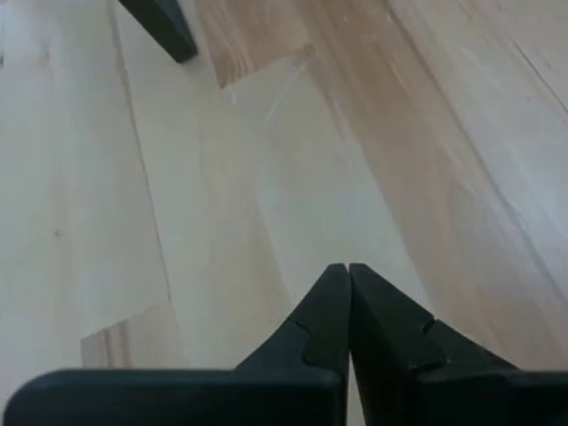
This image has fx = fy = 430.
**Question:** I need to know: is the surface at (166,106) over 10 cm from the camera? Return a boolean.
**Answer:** True

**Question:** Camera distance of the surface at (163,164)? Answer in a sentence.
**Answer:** In this image, the depth of the surface at (163,164) is roughly 18.6 cm.

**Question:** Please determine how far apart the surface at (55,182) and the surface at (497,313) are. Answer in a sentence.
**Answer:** The actual distance between the surface at (55,182) and the surface at (497,313) is close to 19.2 cm.

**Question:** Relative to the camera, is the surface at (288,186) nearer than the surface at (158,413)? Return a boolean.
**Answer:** False

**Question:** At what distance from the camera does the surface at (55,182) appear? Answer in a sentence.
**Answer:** Seen from the camera, the surface at (55,182) lies at a depth of 20.6 cm.

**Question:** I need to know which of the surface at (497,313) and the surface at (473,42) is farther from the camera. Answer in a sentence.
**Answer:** Ranking the surface at (497,313) and the surface at (473,42) by depth, the farther comes out as the surface at (473,42).

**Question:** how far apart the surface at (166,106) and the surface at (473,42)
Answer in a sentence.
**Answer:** In the real scene, the surface at (166,106) and the surface at (473,42) are separated by 13.0 cm, point to point.

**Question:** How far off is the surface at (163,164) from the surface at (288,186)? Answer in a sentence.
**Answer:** A straight line from the surface at (288,186) to the surface at (163,164) would be 5.9 cm long.

